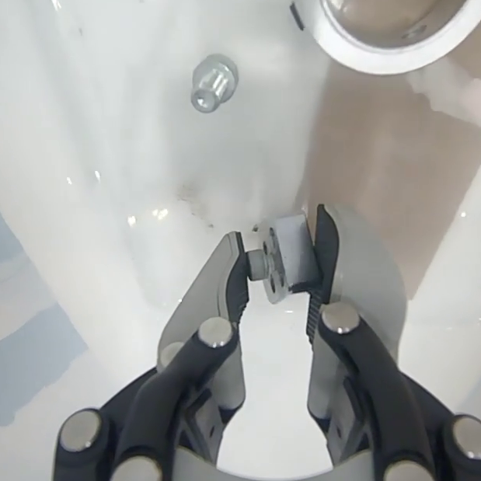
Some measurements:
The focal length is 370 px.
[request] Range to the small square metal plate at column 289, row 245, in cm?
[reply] 11.8 centimetres
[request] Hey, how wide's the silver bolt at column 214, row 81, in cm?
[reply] 1.4 centimetres
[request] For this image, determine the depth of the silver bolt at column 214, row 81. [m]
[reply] 0.113 metres
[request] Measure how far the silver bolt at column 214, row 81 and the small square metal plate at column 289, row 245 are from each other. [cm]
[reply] 5.6 centimetres
